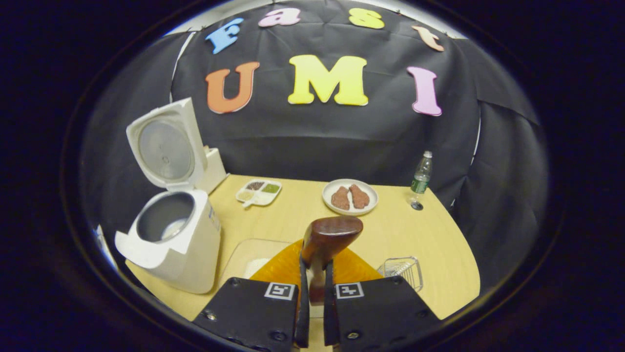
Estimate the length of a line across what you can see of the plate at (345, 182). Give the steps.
Physical size ≈ 20.6 cm
Edge pixels: (322, 194), (378, 200)
Size in pixels = sqrt((378 - 322)^2 + (200 - 194)^2) = 56 px
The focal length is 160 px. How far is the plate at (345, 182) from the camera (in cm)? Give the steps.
Depth = focal length * physical size / size in pixels = 160 * 20.6 / 56 = 58.9 cm
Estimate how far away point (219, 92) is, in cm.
58.7
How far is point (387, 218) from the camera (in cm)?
45.8
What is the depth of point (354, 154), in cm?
72.0
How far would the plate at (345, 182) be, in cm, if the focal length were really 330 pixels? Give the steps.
Depth = focal length * physical size / size in pixels = 330 * 20.6 / 56 = 121.4 cm
